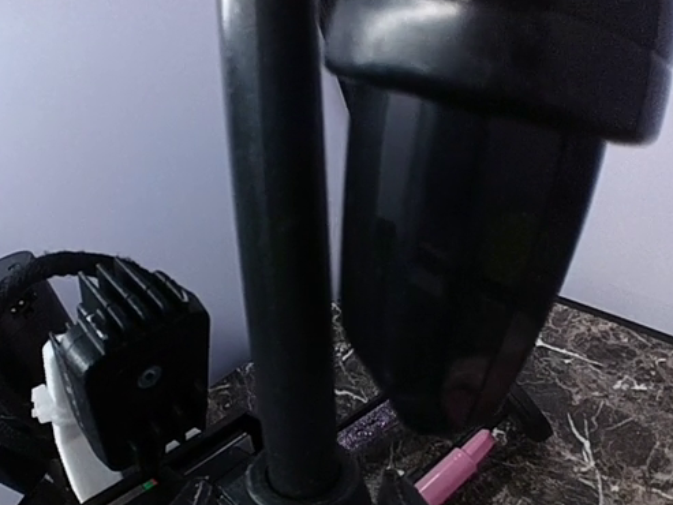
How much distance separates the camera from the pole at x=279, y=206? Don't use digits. forty-nine millimetres
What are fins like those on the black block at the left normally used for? Getting rid of heat.
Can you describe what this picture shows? A close view of a black upright pole and a large glossy black part, with a finned black block to the left and a pink object below, in front of a pale wall and a dark marbled surface.
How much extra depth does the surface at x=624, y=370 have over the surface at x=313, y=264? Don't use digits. four hundred forty-two millimetres
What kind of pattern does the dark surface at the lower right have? It has a marbled pattern with pale, branching veins.
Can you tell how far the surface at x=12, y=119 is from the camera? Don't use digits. five hundred two millimetres
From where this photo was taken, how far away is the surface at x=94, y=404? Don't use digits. ninety-one millimetres
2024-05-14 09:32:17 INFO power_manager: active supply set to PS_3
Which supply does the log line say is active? PS_3
